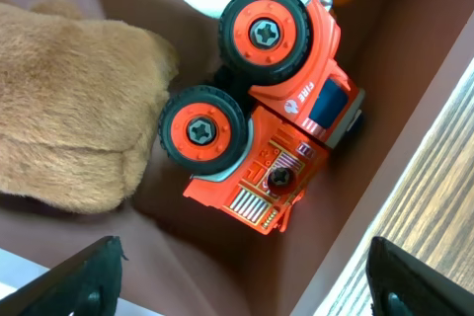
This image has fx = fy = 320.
which direction does the brown plush at [49, 80] need to be dragged to reach the red car at [253, 127], right or left?
=> right
Does moving the gripper forward 8 cm result in the fingertips stopping short of the red car at [253, 127]? True or false?
=> false
Moving forward 1 cm, would the gripper's fingertips stop short of the brown plush at [49, 80]? True or false?
=> true
